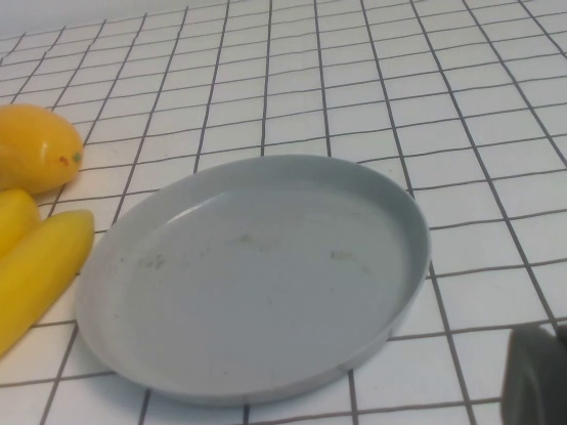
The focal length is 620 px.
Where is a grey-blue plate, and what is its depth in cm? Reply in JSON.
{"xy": [250, 278], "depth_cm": 35.4}
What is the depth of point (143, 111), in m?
0.545
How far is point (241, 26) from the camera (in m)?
0.677
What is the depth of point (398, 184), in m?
0.379
